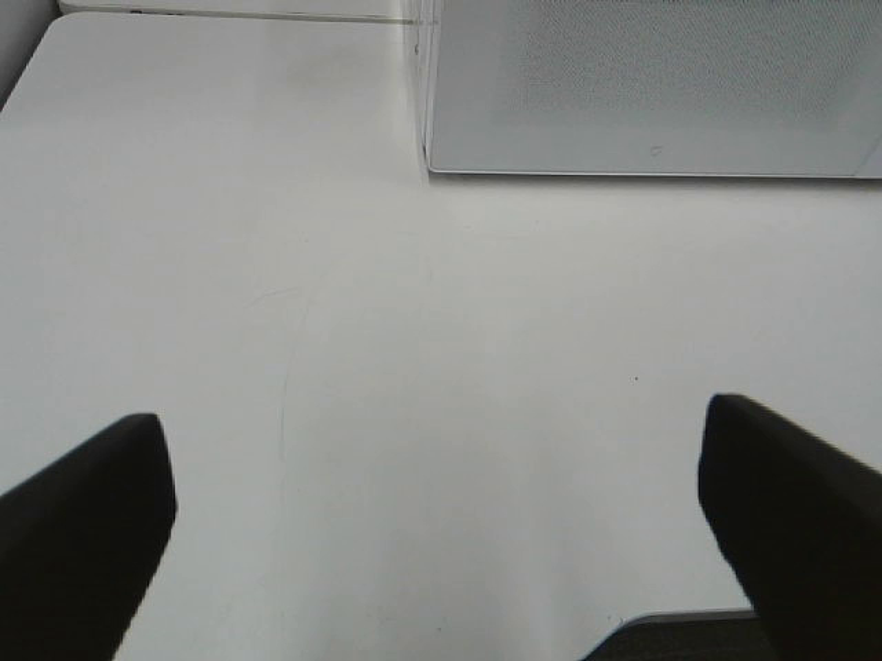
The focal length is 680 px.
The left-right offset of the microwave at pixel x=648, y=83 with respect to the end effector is 15.4 centimetres to the right.
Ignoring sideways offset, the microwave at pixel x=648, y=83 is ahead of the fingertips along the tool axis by 40.5 centimetres.
